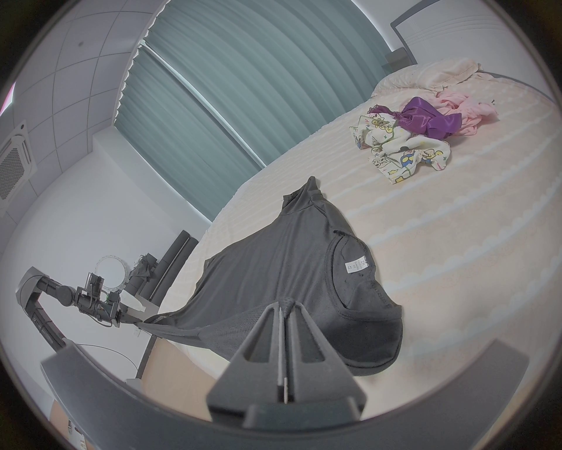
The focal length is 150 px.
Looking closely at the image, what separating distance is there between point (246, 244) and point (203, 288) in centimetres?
22.0

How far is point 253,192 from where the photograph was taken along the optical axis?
3.114 ft

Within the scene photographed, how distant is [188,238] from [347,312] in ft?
8.64

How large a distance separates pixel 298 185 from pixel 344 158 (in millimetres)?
187

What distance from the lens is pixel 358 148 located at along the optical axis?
43.2cm

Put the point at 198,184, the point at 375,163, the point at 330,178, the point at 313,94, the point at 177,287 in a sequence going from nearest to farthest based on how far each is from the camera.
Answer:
1. the point at 375,163
2. the point at 330,178
3. the point at 177,287
4. the point at 313,94
5. the point at 198,184

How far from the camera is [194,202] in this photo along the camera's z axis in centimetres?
239.3

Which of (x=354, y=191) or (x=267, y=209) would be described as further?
(x=267, y=209)

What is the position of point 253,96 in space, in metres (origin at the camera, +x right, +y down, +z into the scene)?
(-0.283, -1.324, 1.261)

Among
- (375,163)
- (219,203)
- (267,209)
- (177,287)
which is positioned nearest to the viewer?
(375,163)

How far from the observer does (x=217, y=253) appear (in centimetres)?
58.1

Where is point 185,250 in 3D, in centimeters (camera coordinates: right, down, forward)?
(-148.6, 39.1, 211.9)

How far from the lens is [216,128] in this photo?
5.036ft

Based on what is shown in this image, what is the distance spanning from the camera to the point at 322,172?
0.48 meters

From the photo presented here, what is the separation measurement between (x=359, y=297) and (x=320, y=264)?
8.8 cm

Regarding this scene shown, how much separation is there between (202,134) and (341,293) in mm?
2110

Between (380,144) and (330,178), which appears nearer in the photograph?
(380,144)

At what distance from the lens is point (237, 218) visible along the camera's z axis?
78.0cm

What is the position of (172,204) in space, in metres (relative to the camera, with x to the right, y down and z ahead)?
(-1.786, -0.336, 2.181)

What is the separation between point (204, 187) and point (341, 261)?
7.845 ft

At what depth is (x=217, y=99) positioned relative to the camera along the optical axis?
4.258 ft

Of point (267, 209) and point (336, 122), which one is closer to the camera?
point (267, 209)

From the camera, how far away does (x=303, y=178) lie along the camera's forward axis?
1.832 feet
